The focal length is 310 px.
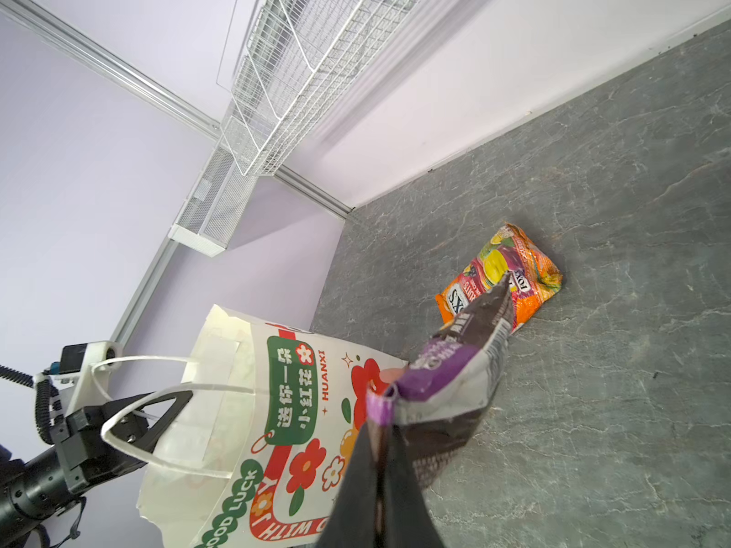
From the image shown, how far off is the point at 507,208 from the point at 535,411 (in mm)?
259

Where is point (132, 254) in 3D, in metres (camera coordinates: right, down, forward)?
(-0.513, -0.042, 0.702)

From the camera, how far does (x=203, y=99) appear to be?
729 mm

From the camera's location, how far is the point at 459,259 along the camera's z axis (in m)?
0.482

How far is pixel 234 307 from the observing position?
80.9 centimetres

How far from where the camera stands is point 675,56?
1.060 ft

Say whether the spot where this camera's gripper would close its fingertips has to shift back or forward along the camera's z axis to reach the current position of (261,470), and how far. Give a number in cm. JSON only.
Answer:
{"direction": "forward", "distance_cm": 16.8}

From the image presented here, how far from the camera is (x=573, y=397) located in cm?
28.9

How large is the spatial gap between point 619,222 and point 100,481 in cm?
57.7

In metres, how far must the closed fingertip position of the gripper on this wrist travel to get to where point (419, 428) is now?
0.015

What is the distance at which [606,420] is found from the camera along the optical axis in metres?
0.263

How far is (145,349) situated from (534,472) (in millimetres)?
762

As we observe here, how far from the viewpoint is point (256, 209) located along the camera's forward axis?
86.1 centimetres

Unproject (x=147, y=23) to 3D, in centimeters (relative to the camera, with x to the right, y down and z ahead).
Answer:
(-41.4, -44.7, 59.0)

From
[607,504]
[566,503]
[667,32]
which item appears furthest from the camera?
[667,32]

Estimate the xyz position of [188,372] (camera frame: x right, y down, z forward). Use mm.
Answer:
(-213, 111, 385)

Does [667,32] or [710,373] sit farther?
[667,32]

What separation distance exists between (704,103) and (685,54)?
2.99 inches

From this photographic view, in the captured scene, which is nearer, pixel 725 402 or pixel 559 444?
pixel 725 402

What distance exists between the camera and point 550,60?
41.4 centimetres

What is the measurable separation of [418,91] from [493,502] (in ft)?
1.865

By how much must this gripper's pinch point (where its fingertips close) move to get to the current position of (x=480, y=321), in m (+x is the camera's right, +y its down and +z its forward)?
(0.047, -0.028, 0.036)

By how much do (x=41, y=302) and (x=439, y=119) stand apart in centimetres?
83.4

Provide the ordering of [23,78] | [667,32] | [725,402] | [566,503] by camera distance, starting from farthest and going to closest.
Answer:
[23,78] > [667,32] > [566,503] > [725,402]

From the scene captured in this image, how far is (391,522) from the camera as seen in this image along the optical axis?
6.2 cm

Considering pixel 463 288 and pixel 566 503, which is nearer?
pixel 566 503

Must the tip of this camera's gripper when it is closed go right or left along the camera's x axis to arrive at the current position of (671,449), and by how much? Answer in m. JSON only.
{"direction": "right", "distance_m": 0.227}
